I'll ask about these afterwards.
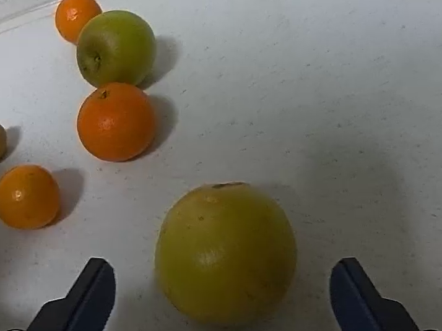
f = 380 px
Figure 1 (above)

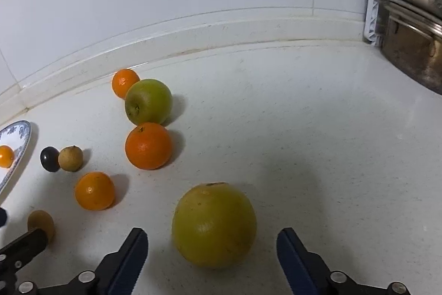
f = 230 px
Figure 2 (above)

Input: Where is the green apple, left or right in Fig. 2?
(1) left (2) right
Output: (1)
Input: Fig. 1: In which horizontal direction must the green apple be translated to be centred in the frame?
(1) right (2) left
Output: (1)
